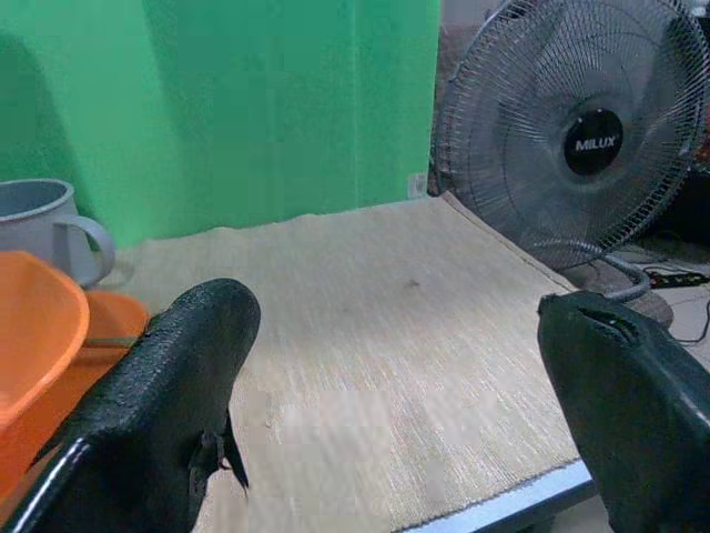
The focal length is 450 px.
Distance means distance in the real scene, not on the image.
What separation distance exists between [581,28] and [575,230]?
30.8 cm

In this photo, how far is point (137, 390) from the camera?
0.06 meters

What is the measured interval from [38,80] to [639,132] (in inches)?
29.86

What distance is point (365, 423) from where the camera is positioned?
0.807 ft

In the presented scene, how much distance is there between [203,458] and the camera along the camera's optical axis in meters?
0.07

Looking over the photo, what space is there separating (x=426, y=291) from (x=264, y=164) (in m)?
0.21

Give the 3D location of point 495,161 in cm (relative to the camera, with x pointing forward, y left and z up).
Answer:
(66.6, -20.0, 15.3)

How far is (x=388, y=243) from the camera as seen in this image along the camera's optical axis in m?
0.43

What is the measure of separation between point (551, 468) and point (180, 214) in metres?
0.39

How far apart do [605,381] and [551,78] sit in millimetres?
652

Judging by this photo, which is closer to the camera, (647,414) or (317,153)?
(647,414)

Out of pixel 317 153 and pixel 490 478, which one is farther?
pixel 317 153

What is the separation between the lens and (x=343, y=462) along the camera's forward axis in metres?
0.23

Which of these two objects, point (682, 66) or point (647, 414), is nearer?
point (647, 414)

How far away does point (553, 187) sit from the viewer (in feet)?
2.26

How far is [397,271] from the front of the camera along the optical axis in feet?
1.27

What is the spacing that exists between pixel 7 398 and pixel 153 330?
0.26 metres

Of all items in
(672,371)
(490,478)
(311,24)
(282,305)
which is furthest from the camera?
(311,24)

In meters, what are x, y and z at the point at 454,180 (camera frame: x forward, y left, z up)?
(0.704, -0.147, 0.133)

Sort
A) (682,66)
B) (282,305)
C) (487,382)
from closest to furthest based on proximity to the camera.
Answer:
(487,382) < (282,305) < (682,66)

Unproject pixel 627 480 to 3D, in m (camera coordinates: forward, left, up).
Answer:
(0.071, -0.042, -0.034)

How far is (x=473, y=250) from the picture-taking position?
0.41 metres

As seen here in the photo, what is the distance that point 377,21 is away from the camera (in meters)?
0.43
